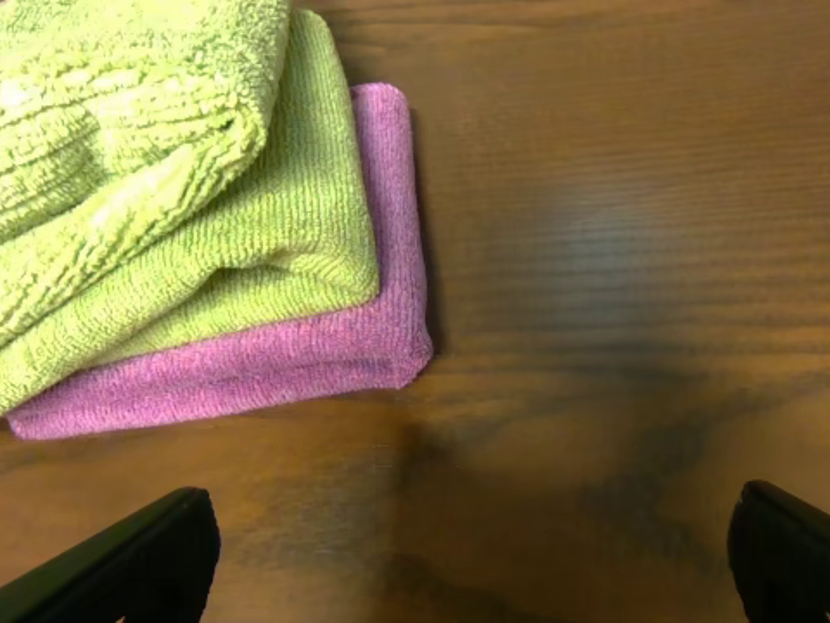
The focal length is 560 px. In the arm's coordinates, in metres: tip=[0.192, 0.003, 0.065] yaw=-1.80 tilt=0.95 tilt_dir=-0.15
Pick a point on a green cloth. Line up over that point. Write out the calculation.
Green cloth: pixel (114, 191)
Spot straight below the gripper: (487, 552)
Offset right in the picture: about -0.083 m
Offset up in the picture: about 0.073 m
Picture right, in the arm's axes = (cos(yaw), sin(yaw)) = (cos(-1.80), sin(-1.80)) = (-0.227, -0.974)
Picture up, in the arm's axes = (-sin(yaw), cos(yaw)) = (0.974, -0.227)
Move = offset right * picture right + offset up * picture up = -0.083 * (-0.227, -0.974) + 0.073 * (0.974, -0.227) = (0.090, 0.064) m
Goal = tip + move = (0.192, 0.003) + (0.090, 0.064) = (0.282, 0.067) m
Length of the move = sqrt(0.090^2 + 0.064^2) = 0.110 m
Lined up before the move (within 0.02 m)? 0.110 >= 0.02, so no
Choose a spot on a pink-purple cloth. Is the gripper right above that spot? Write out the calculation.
Pink-purple cloth: pixel (294, 353)
Spot straight below the gripper: (487, 552)
Offset right in the picture: about -0.055 m
Offset up in the picture: about 0.053 m
Picture right, in the arm's axes = (cos(yaw), sin(yaw)) = (cos(-1.80), sin(-1.80)) = (-0.227, -0.974)
Picture up, in the arm's axes = (-sin(yaw), cos(yaw)) = (0.974, -0.227)
Move = offset right * picture right + offset up * picture up = -0.055 * (-0.227, -0.974) + 0.053 * (0.974, -0.227) = (0.064, 0.042) m
Goal = tip + move = (0.192, 0.003) + (0.064, 0.042) = (0.256, 0.045) m
Length of the move = sqrt(0.064^2 + 0.042^2) = 0.077 m
Lined up (within 0.02 m)? 0.077 >= 0.02, so no
